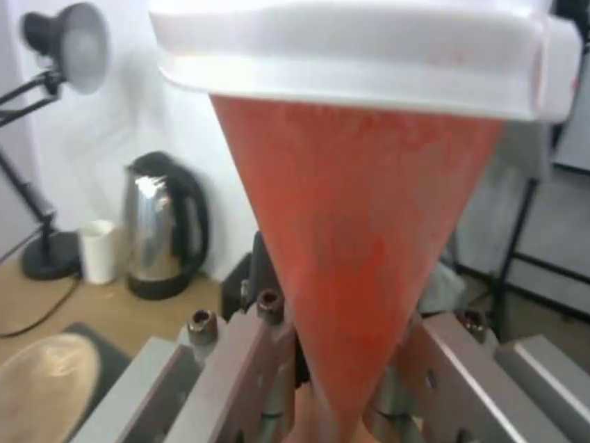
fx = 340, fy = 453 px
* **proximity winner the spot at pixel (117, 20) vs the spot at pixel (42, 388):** spot at pixel (42, 388)
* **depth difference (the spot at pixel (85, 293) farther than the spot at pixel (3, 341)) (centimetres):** 13.2
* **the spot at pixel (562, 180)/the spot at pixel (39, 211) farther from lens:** spot at pixel (562, 180)
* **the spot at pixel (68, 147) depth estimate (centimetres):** 95.8
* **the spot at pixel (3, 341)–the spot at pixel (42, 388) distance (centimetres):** 17.0
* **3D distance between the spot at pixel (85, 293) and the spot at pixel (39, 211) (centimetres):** 18.3
